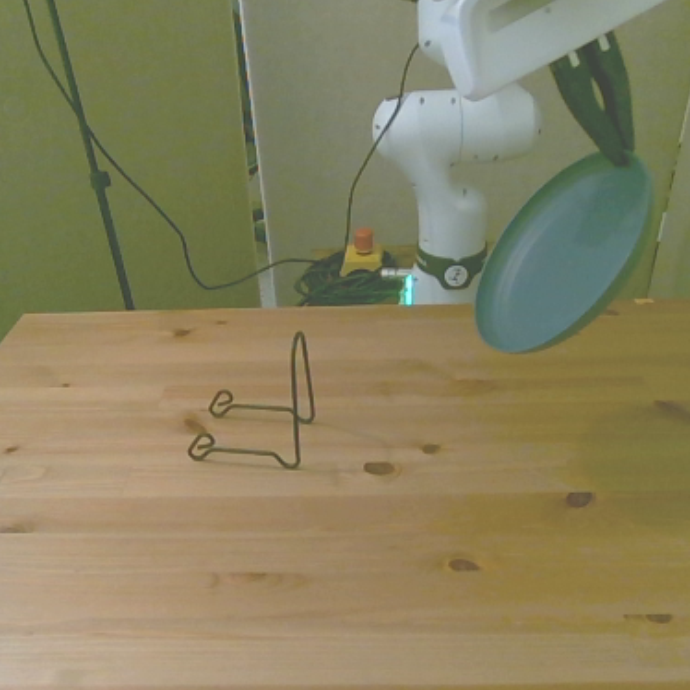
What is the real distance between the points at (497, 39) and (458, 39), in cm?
3.2
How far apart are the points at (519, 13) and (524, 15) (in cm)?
0.5
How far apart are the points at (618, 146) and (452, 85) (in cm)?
14.3
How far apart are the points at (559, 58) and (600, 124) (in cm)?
6.1
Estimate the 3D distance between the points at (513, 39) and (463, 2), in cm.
4.8
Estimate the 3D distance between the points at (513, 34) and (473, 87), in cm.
4.9
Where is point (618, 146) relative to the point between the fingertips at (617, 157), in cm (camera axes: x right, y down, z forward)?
-0.4, -0.5, -1.3
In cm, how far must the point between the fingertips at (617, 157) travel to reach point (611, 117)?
3.5
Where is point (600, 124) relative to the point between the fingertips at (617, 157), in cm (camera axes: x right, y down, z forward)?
-2.1, -2.1, -2.0
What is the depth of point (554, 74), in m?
0.567
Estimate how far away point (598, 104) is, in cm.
56.8
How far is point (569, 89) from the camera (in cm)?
56.9
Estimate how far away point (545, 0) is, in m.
0.540
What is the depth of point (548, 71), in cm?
57.2
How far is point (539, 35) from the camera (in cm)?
54.2
